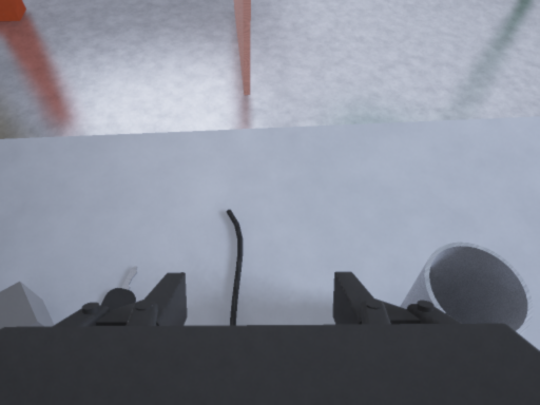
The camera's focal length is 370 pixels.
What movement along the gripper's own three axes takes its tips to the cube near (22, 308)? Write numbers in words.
Left by one hundred seventy-nine millimetres, down by seventy-one millimetres, forward by one hundred twenty-eight millimetres
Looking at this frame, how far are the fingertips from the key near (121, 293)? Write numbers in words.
Two hundred twenty-eight millimetres
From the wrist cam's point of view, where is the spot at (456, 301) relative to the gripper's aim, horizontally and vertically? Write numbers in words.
Right by one hundred fifty-four millimetres, down by seventy-two millimetres
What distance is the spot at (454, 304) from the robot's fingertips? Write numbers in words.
Two hundred twenty-one millimetres
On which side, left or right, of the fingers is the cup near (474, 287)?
Right
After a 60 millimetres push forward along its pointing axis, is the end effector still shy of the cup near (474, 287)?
Yes
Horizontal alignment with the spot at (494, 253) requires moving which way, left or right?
Right
